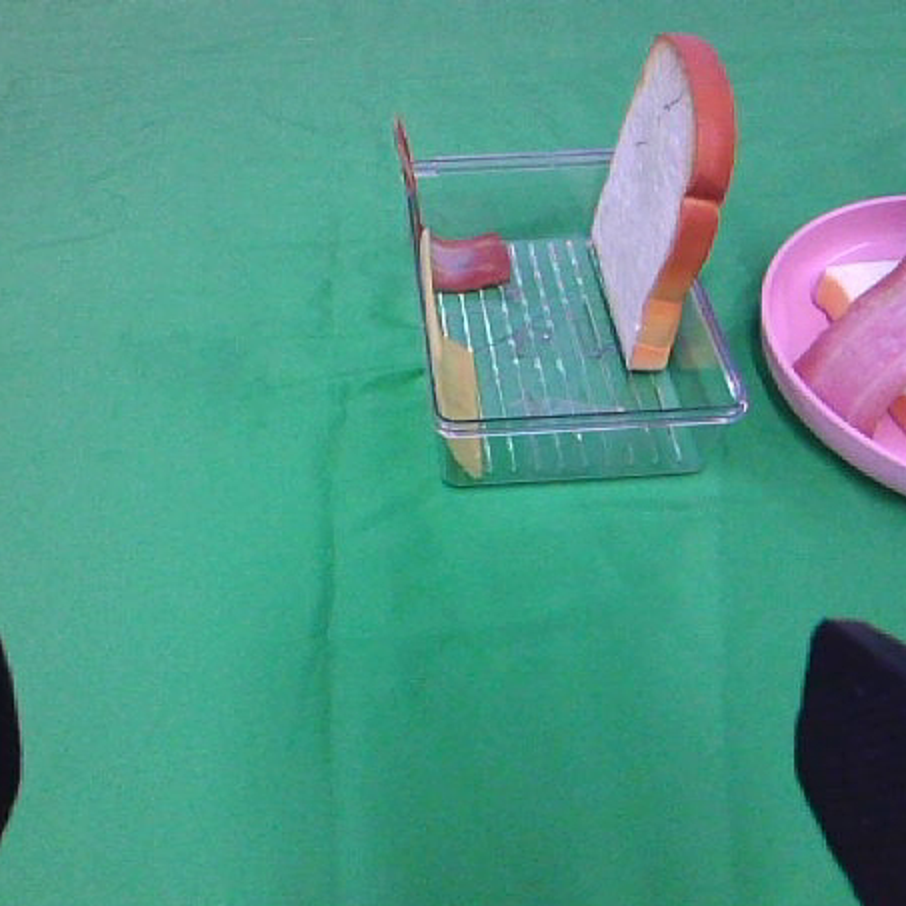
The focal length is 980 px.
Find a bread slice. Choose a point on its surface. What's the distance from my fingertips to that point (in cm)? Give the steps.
Where the fingertips would meet: pixel (405, 695), depth ≈ 12.1 cm
Bread slice: pixel (657, 221), depth ≈ 44.4 cm
Forward = object depth - fingertip depth = 44.4 - 12.1 = 32.3 cm
Right of the fingertips ≈ 11.3 cm
Down from the fingertips ≈ -12.8 cm
Straight-line distance = √(forward² + right² + down²) = √(32.3² + 11.3² + (-12.8)²) = 36.5 cm
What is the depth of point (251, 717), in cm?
37.5
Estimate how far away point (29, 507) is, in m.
0.437
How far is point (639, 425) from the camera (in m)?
0.415
